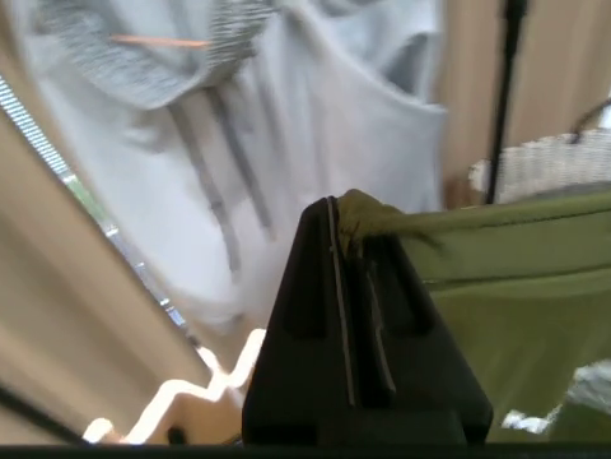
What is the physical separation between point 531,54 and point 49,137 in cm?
86.6

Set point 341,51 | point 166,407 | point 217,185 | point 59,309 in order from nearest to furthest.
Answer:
point 341,51 → point 217,185 → point 59,309 → point 166,407

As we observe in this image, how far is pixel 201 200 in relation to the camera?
49.0cm

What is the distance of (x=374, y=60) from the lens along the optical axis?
24.4 centimetres

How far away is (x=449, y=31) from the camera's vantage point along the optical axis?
0.710 metres

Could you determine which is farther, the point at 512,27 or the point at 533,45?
the point at 533,45

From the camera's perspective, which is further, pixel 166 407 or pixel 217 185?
pixel 166 407

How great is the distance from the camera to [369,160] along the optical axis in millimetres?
270

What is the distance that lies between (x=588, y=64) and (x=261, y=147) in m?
0.925

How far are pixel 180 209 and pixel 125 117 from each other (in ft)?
0.382

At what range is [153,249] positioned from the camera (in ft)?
1.602

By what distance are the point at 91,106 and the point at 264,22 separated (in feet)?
0.819

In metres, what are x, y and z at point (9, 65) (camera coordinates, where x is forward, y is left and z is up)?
(0.472, 0.337, 0.187)

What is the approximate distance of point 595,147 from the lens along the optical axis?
720 mm

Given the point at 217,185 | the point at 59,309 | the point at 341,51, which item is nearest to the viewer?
the point at 341,51

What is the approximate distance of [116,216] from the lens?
1.545 ft

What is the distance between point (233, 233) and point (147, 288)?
38.8 cm

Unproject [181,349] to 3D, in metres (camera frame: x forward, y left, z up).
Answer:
(0.914, 0.272, -0.264)

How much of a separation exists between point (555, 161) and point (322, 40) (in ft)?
2.148

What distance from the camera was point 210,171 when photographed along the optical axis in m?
0.404

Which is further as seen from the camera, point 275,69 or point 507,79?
point 507,79

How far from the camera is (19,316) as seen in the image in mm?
659

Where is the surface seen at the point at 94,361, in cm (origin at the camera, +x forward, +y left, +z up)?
(80.1, 40.7, -25.4)
